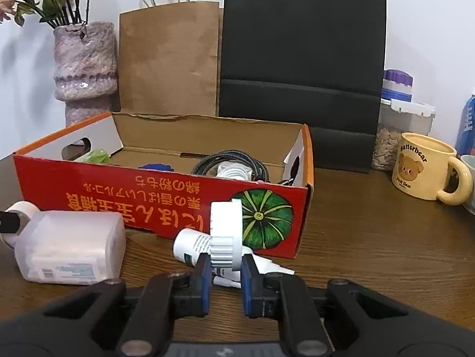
<question>Give the position of the tape roll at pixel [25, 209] in the camera frame (x right, y down, z forward), in cm.</question>
<answer>(-18.2, 1.7, 22.6)</answer>
